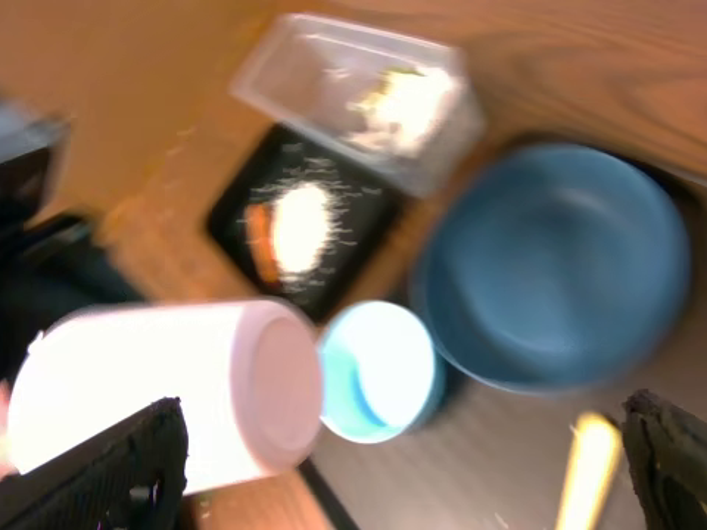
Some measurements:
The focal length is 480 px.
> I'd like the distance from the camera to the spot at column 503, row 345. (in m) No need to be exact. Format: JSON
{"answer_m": 0.39}
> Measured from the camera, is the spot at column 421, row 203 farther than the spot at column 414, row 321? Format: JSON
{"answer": true}
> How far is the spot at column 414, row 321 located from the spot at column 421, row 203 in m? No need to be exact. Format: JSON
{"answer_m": 0.15}
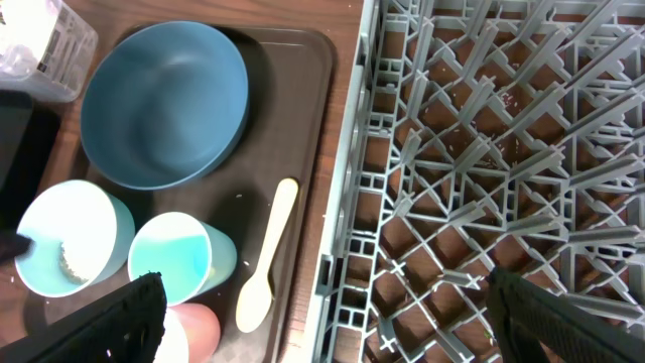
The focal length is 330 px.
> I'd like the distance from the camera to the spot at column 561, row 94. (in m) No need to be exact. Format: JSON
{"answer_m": 0.26}
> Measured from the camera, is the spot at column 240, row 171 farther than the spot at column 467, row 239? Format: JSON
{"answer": true}
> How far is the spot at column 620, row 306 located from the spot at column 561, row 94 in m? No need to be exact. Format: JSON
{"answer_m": 0.18}
